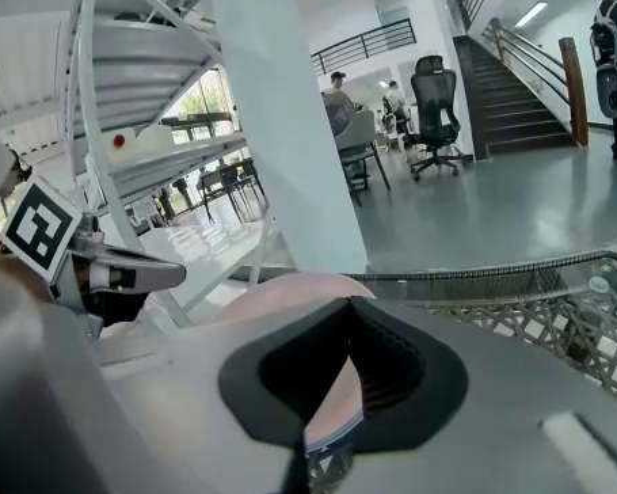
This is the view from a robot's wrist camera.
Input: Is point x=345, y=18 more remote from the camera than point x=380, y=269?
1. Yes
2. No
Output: 1. Yes
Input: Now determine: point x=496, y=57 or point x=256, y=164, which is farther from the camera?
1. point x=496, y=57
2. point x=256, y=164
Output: 1. point x=496, y=57
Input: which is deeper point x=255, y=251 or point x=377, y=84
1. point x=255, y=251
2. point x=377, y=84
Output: 2. point x=377, y=84
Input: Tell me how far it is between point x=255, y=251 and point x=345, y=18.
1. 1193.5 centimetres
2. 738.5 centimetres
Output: 2. 738.5 centimetres
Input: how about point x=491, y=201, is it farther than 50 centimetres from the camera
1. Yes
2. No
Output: 1. Yes
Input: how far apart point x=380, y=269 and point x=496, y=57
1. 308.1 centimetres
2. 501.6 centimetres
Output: 2. 501.6 centimetres
